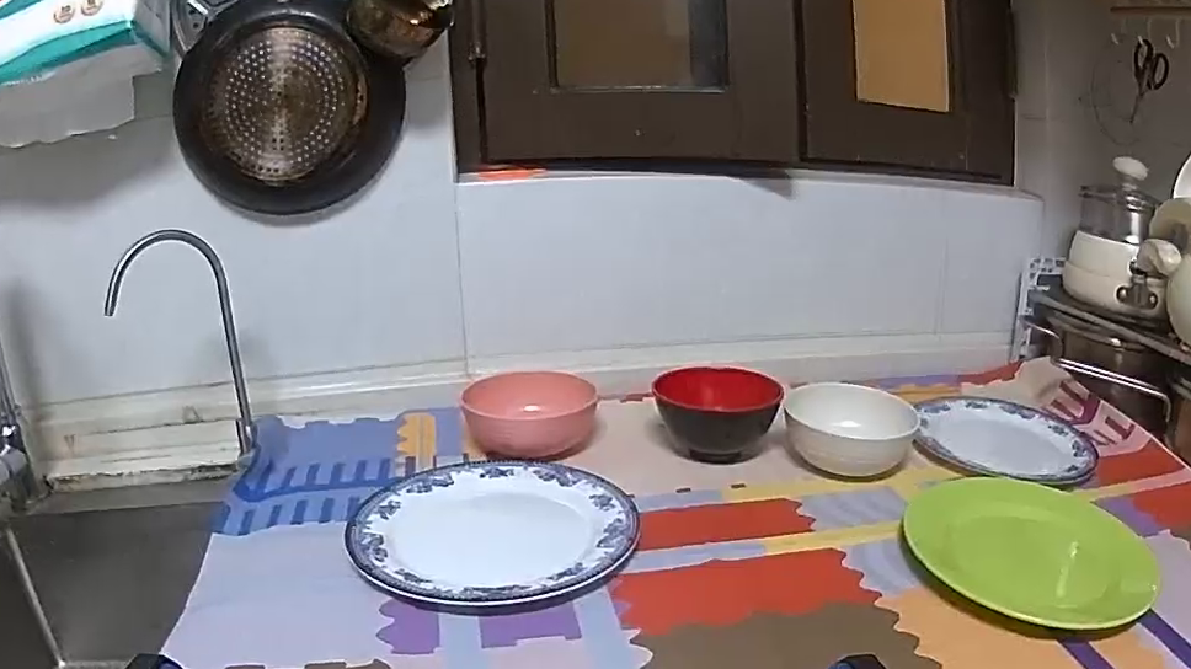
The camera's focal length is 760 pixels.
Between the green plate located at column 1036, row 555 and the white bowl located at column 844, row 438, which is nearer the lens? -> Closer: the green plate
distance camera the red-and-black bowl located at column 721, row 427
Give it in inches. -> Approximately 24.0 inches.
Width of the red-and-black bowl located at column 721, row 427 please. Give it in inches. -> About 3.9 inches across.
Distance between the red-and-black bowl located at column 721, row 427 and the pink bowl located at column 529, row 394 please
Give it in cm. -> That's roughly 20.2 centimetres.
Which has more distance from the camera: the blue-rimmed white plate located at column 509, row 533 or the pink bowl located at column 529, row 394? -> I'd go with the pink bowl.
